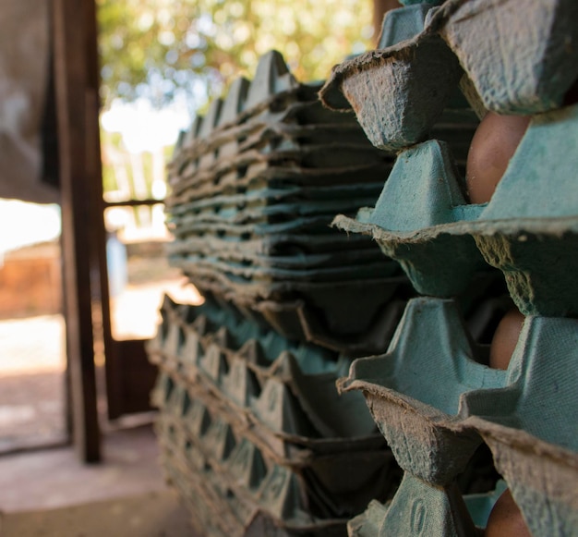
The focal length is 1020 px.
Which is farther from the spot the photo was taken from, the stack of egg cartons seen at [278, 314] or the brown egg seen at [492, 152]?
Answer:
The stack of egg cartons is farther.
